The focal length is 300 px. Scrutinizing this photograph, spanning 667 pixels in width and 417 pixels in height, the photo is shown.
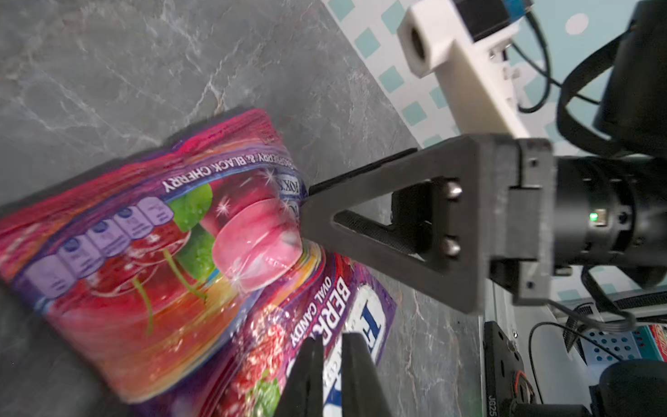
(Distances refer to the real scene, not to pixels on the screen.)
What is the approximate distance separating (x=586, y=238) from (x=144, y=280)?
194 mm

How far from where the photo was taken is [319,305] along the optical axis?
14.2 cm

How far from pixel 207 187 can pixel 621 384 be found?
0.307 metres

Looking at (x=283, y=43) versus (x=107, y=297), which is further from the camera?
(x=283, y=43)

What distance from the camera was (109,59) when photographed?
5.37 inches

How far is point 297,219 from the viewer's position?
0.486 feet

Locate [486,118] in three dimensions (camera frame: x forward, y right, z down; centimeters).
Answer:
(16.0, 8.1, -4.5)

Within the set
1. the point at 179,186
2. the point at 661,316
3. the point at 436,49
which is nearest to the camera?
the point at 179,186

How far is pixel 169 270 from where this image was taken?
4.32 inches

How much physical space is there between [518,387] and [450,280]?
0.263m

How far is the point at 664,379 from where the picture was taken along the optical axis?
22.7 centimetres

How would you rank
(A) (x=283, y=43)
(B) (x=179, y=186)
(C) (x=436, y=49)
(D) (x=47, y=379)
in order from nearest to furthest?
(D) (x=47, y=379) → (B) (x=179, y=186) → (C) (x=436, y=49) → (A) (x=283, y=43)

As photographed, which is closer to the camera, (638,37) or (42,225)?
(42,225)

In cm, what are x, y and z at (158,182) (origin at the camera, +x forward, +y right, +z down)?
(12.1, -7.1, -1.0)

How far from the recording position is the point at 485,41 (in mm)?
152

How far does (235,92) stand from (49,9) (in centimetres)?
9.1

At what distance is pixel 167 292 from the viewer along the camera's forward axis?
107 millimetres

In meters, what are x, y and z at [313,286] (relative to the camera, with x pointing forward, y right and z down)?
(0.142, -0.009, 0.033)

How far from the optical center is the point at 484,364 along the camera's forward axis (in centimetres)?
31.3

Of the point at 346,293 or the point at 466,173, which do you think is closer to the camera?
the point at 466,173

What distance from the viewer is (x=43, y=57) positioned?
11.7 centimetres

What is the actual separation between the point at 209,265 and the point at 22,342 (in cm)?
5.5

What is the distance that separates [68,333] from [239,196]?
6.9 centimetres
